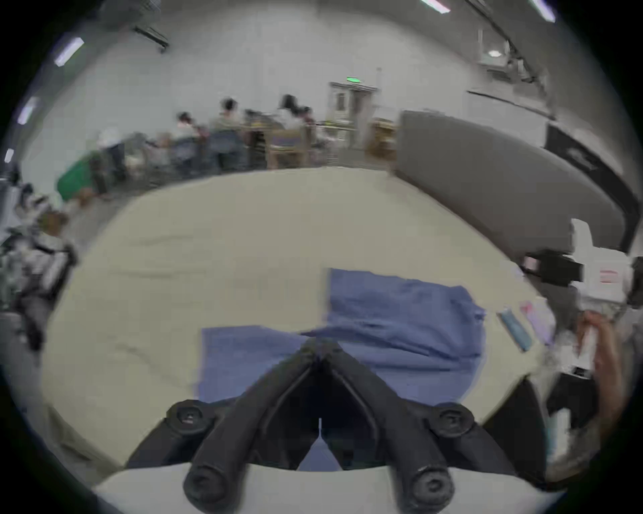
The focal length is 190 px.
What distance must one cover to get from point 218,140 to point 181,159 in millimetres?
860

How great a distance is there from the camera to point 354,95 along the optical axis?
4.673 m

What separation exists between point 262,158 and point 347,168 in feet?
10.547

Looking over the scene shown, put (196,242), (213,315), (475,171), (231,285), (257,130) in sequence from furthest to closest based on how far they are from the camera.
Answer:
(257,130) → (475,171) → (196,242) → (231,285) → (213,315)

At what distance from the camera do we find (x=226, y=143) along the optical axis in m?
2.294

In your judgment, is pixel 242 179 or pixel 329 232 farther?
pixel 242 179

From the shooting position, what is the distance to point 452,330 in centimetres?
33.5

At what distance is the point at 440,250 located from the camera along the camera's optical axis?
57.8cm

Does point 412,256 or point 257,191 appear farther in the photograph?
point 257,191

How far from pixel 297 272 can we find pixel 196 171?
12.574ft

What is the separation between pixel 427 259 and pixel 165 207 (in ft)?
3.941

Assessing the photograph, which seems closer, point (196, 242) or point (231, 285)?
point (231, 285)

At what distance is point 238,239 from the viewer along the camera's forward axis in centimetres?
55.7

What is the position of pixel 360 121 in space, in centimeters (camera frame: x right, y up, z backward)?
(131.6, 462.3, -528.1)

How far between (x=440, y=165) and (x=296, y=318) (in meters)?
1.096

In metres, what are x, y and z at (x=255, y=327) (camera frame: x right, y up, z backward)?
(-0.131, -0.137, -0.345)

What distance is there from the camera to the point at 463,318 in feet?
1.166

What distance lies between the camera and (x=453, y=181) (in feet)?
2.649

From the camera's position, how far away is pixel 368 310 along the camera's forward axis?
14.99 inches

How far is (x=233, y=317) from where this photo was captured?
1.174ft

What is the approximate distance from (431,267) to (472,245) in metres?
0.317

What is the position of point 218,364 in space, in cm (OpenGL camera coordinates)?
(-18.8, -19.5, -27.9)

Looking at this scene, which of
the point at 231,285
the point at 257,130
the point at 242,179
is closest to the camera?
the point at 231,285
